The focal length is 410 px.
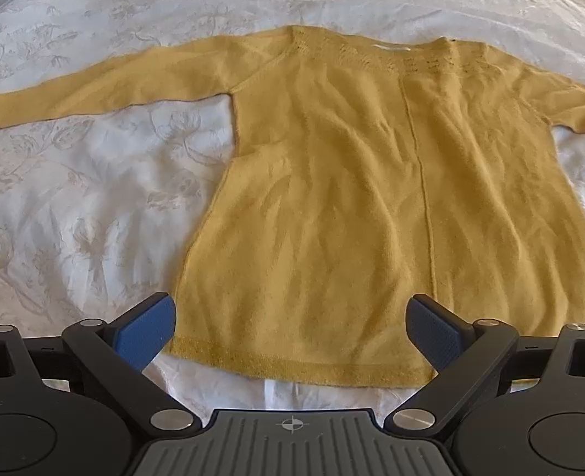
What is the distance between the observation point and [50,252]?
1.116 feet

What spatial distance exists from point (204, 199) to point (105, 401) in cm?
31.2

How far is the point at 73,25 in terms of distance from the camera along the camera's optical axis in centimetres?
60.3

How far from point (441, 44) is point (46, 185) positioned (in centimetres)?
55.5

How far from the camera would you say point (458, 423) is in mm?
66

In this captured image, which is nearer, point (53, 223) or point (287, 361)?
point (287, 361)

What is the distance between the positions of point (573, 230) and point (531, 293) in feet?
0.296

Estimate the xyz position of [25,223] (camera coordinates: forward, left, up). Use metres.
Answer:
(0.351, 0.273, 0.010)

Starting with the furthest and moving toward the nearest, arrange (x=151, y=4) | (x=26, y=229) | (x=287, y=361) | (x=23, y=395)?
(x=151, y=4) → (x=26, y=229) → (x=287, y=361) → (x=23, y=395)

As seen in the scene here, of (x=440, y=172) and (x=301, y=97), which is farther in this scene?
(x=301, y=97)

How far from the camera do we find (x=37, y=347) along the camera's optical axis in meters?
0.084

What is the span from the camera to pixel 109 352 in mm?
83

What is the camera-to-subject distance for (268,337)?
311mm

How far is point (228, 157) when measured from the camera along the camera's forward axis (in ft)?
1.348

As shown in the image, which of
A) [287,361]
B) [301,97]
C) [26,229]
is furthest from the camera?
[301,97]

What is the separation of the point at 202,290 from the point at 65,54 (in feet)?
1.660

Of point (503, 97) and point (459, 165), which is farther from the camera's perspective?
point (503, 97)

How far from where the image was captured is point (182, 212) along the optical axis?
0.361m

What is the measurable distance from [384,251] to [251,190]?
0.439 ft

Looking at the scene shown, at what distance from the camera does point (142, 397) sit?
6.9cm

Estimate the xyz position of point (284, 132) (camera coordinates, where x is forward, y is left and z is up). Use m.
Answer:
(0.428, 0.009, 0.113)

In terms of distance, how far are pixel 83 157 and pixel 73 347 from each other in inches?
15.44

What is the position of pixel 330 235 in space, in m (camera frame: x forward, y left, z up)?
(0.351, -0.033, 0.002)
